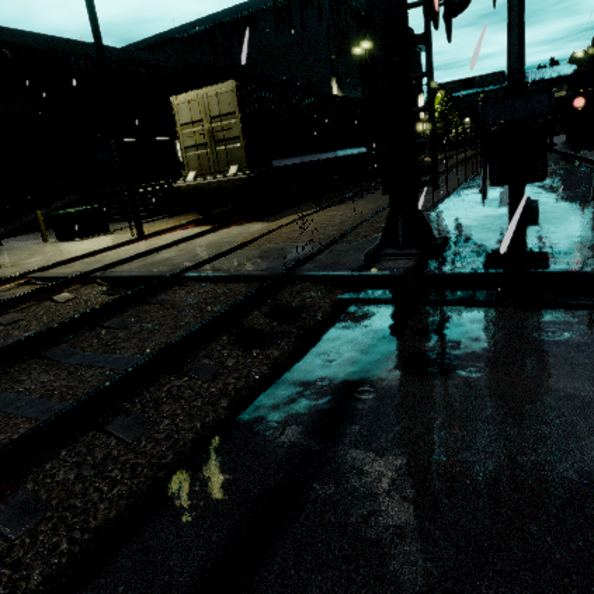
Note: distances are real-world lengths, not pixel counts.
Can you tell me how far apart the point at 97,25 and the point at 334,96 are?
34.8ft

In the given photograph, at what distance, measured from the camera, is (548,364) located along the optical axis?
153 inches

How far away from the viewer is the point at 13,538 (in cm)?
251

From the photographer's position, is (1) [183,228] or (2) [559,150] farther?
(2) [559,150]

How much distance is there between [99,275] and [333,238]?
4.70 m

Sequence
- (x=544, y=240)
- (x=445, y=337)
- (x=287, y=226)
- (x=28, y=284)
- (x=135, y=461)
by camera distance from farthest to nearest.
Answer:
1. (x=287, y=226)
2. (x=28, y=284)
3. (x=544, y=240)
4. (x=445, y=337)
5. (x=135, y=461)

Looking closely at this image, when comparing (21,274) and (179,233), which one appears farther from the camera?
(179,233)

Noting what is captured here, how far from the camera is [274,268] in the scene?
7.26m

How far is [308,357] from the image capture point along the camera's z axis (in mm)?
4549

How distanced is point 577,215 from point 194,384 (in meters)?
7.45

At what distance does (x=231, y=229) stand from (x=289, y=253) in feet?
15.6

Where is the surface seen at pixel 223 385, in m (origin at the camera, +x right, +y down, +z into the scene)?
(-0.67, 0.80, 4.06)

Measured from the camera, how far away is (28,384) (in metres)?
4.49

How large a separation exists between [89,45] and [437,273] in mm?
30674

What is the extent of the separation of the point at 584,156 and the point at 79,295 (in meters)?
20.4

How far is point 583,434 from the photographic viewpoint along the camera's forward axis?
2990 mm

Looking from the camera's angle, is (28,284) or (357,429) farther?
(28,284)

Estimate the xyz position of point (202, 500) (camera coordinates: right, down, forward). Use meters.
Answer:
(-0.59, 1.25, 2.77)

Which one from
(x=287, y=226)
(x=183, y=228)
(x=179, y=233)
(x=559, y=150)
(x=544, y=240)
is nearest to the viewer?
(x=544, y=240)

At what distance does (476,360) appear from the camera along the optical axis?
4089 millimetres

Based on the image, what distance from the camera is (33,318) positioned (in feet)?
23.1

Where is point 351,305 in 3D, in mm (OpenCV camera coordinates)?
(693, 104, 5893)

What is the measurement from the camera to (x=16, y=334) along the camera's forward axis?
6.45m
